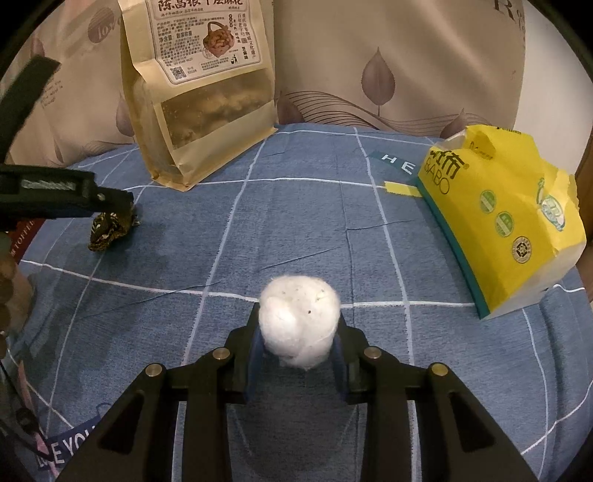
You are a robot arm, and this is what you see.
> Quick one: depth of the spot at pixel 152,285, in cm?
13.6 cm
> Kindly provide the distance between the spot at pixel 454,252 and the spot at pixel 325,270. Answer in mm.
108 mm
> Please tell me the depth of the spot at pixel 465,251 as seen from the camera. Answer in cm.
13.6 cm
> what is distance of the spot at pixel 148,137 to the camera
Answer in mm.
170 mm
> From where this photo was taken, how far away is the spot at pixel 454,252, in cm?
15.1 cm
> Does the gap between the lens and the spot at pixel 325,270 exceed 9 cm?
Yes
